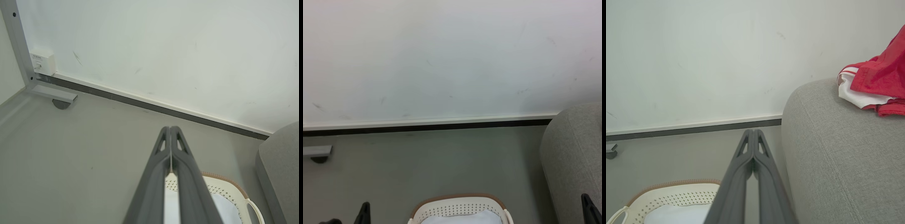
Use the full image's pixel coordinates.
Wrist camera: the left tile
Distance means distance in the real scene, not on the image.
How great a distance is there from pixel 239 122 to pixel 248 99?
0.152 meters

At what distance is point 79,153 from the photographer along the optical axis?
1.863 feet

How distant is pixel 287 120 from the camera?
28.40 inches

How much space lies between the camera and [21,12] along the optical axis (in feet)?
2.045

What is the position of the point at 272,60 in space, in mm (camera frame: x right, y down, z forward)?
(500, -214, 564)

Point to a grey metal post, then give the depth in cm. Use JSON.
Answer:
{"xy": [17, 46], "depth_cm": 53.8}

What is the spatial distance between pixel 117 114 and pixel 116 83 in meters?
0.151

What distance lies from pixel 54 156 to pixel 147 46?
0.529 meters

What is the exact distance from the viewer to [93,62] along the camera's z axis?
0.712 metres

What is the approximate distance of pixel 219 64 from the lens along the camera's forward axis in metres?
0.616

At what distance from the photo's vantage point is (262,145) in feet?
1.927

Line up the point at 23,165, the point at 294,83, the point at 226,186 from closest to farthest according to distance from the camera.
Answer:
the point at 226,186, the point at 23,165, the point at 294,83

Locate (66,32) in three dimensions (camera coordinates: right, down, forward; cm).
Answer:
(-32.9, -31.8, 64.6)

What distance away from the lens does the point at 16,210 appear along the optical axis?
41.2 cm

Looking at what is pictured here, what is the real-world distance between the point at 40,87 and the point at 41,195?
429 mm

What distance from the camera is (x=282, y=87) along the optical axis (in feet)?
2.036

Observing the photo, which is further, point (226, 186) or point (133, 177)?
point (133, 177)
